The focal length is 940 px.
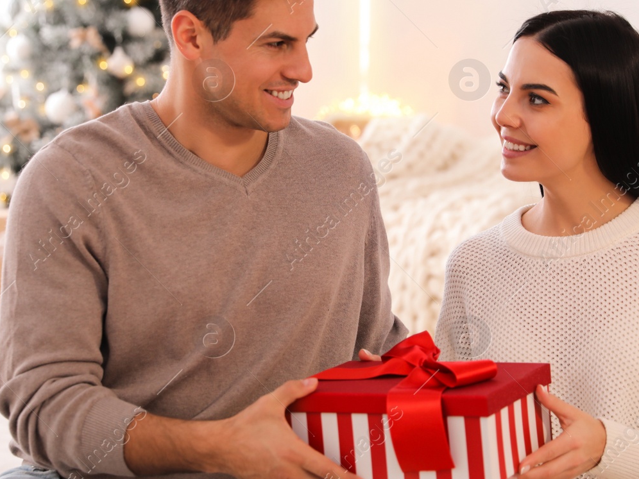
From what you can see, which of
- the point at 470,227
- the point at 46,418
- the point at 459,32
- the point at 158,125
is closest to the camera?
the point at 46,418

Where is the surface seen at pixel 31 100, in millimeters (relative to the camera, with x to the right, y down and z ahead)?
(-1334, -643, 4385)

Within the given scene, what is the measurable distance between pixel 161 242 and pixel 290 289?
0.19 meters

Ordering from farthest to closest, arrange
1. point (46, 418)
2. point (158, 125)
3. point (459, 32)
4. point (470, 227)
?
1. point (459, 32)
2. point (470, 227)
3. point (158, 125)
4. point (46, 418)

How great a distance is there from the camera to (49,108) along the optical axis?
13.9 feet

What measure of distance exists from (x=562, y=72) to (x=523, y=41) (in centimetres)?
8

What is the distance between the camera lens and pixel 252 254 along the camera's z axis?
1.30m

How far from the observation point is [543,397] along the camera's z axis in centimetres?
104

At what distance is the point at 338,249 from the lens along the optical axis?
138 cm

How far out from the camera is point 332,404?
3.30ft

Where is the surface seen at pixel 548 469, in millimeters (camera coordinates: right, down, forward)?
(245, 246, 1011)

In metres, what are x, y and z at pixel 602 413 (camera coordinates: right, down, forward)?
(0.35, 0.22, 1.17)

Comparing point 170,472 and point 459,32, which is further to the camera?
point 459,32

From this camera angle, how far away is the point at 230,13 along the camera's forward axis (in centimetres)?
135

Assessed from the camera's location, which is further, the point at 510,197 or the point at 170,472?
the point at 510,197

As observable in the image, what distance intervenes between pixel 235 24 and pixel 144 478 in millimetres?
636

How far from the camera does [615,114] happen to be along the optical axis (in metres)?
1.23

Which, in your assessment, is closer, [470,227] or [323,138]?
[323,138]

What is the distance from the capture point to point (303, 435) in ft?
3.42

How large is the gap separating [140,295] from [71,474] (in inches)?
9.5

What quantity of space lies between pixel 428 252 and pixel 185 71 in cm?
162

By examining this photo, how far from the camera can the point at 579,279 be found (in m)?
1.24

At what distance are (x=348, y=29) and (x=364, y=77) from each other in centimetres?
29
